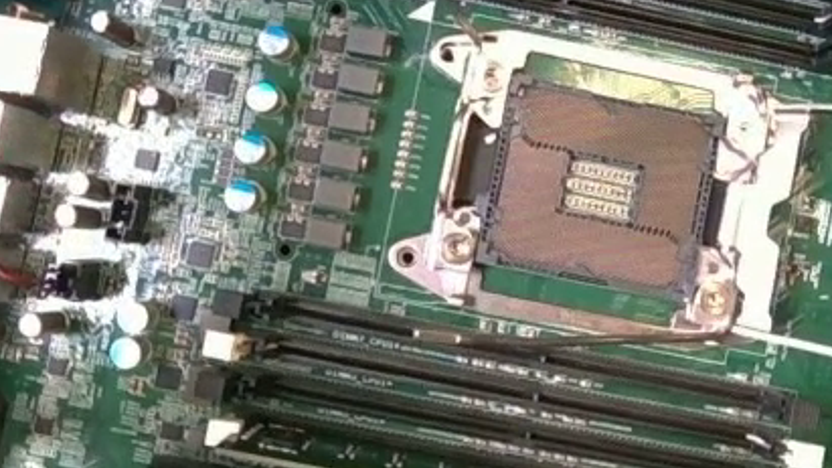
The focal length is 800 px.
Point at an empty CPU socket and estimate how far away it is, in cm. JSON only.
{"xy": [596, 189], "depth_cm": 21.8}
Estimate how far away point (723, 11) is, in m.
0.220
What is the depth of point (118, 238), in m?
0.205
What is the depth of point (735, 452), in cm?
21.4
